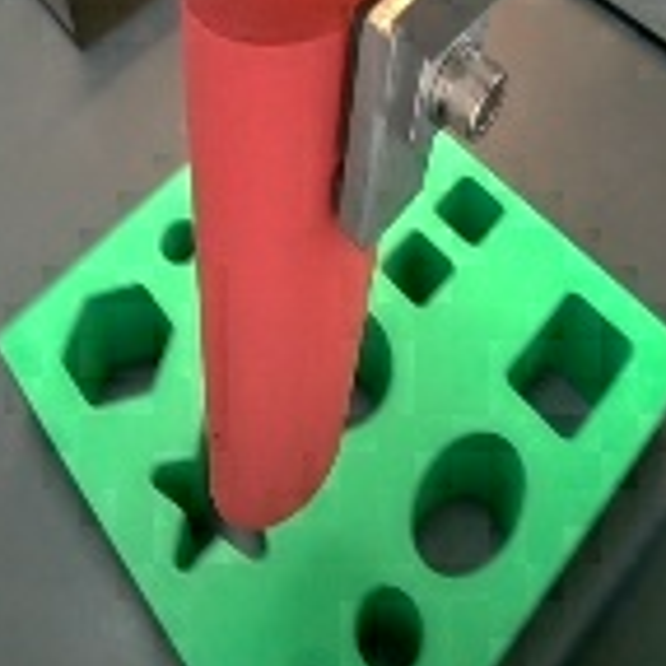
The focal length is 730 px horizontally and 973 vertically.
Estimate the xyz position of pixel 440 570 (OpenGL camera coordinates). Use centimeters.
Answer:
(4.7, -8.0, -34.1)

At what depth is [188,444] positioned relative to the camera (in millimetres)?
315

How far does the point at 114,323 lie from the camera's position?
1.197 ft

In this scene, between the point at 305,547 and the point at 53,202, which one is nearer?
the point at 305,547

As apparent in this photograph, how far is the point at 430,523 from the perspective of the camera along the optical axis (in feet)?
1.148

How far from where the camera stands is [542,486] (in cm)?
31.2

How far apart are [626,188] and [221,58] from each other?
0.374m

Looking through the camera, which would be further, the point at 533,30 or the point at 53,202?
the point at 533,30

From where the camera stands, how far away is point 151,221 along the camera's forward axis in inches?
14.36

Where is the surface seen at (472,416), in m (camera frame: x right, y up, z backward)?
(0.059, -0.027, -0.324)

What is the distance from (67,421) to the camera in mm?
318

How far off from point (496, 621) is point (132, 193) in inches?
10.96

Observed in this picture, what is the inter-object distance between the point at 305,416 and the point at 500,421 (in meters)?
0.152

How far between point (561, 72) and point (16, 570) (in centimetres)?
39.4

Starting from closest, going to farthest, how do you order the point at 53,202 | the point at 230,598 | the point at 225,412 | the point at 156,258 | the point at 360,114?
the point at 360,114 < the point at 225,412 < the point at 230,598 < the point at 156,258 < the point at 53,202

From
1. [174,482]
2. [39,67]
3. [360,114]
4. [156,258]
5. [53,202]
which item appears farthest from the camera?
[39,67]

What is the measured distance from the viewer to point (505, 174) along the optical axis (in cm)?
44.6

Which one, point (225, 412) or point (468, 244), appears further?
point (468, 244)

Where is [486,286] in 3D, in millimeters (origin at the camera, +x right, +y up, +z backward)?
(71, 17, -352)

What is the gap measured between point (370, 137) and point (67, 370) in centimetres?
25.2

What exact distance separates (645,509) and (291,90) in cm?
29.5

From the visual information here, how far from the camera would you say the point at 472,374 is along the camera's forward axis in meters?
0.333

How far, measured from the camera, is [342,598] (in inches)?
11.44
